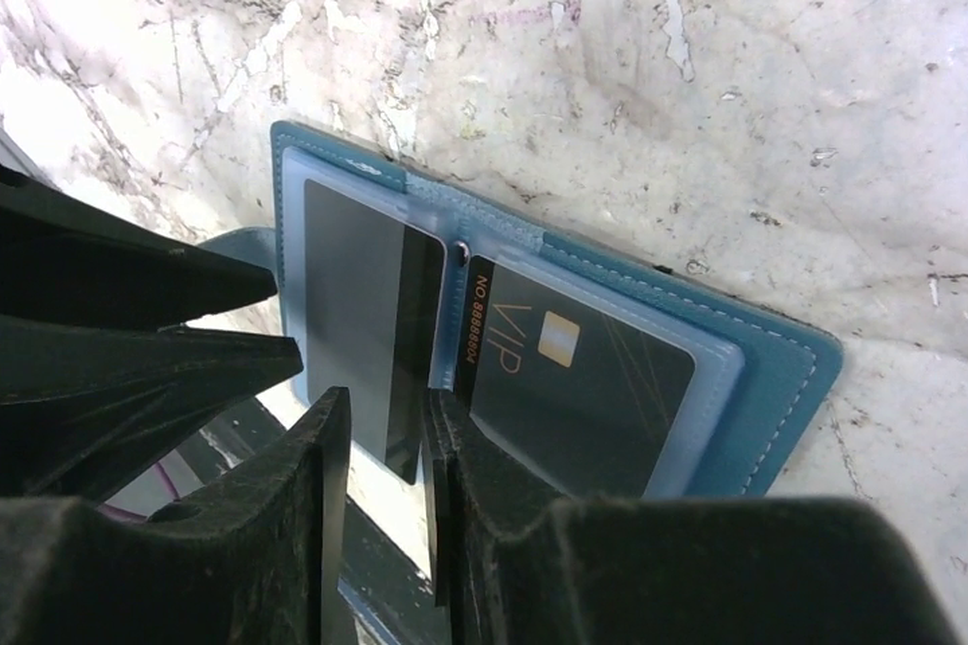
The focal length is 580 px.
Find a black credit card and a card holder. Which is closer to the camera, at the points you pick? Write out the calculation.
Black credit card: at (570, 382), depth ≈ 12.7 cm
Card holder: at (792, 355), depth ≈ 9.9 cm
Compare the depths: 9.9 < 12.7
Answer: card holder
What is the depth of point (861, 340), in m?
0.094
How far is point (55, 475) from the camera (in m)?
0.141
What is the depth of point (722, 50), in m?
0.094
